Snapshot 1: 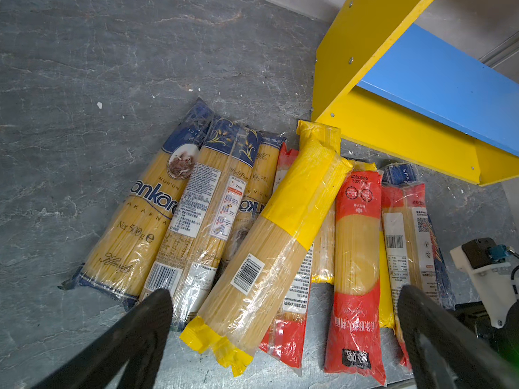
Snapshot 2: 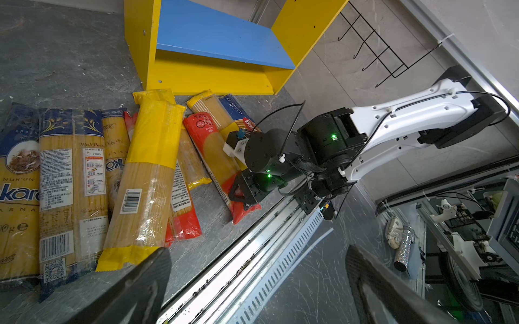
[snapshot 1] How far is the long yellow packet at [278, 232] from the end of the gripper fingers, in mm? 213 millimetres
